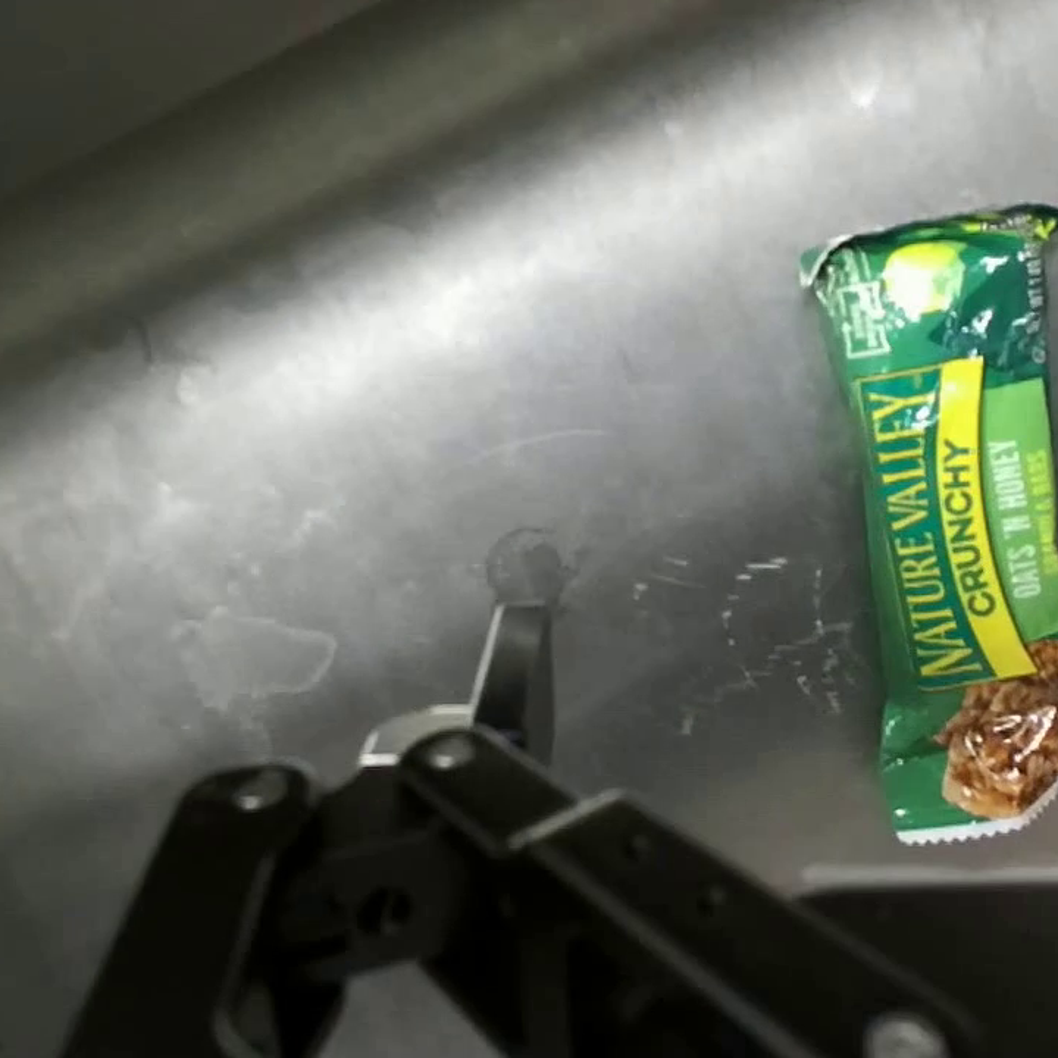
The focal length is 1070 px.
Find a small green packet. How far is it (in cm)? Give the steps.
Location: (930, 284)
Edge pixels: (930, 221), (1028, 822)
Apparent span = sqrt((1028 - 930)^2 + (822 - 221)^2) = 609 px
Real span: about 12.8 cm
Depth = focal length * real span / apparent span = 1070 * 12.8 / 609 = 22.5 cm
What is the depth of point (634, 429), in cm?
23.5
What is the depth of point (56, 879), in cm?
24.2
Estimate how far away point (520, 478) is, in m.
0.237
